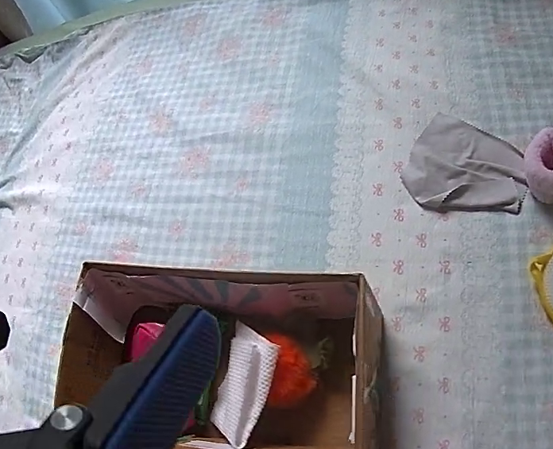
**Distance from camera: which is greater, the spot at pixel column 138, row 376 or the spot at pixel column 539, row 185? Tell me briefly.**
That's the spot at pixel column 539, row 185.

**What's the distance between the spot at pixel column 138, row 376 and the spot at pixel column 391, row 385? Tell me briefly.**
Close to 38.7 cm.

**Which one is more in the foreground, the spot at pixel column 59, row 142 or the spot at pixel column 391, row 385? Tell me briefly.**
The spot at pixel column 391, row 385 is closer.

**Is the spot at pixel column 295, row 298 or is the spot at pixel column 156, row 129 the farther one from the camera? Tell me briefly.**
The spot at pixel column 156, row 129 sits farther back.

